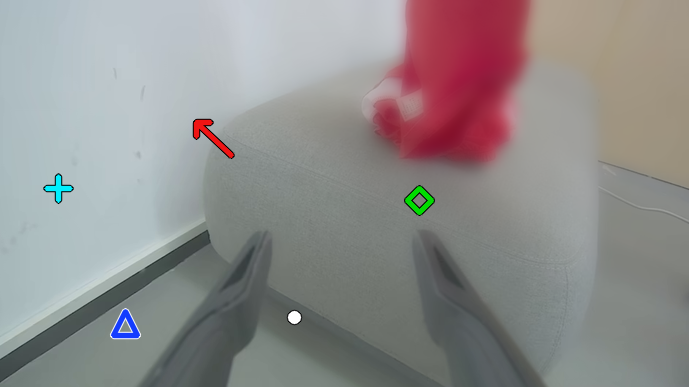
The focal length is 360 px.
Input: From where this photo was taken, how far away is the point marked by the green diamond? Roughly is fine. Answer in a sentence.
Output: The depth of the point marked by the green diamond is 41 centimetres.
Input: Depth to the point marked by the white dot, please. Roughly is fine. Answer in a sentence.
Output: The point marked by the white dot sits 62 centimetres from the camera.
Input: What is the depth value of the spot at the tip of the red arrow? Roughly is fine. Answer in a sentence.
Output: In this image, the depth of the spot at the tip of the red arrow is roughly 63 centimetres.
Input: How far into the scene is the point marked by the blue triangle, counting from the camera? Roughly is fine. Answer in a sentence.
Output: From the viewpoint of this photo, the point marked by the blue triangle is 56 centimetres away.
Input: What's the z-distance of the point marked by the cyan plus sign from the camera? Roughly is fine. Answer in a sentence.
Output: From the lens, the point marked by the cyan plus sign is about 47 centimetres away.
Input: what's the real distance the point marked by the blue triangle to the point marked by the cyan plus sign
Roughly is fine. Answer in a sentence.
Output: From the point marked by the blue triangle to the point marked by the cyan plus sign it is 25 centimetres.
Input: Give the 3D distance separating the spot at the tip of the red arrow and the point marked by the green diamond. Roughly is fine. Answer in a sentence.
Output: The real-world distance between the spot at the tip of the red arrow and the point marked by the green diamond is approximately 43 centimetres.
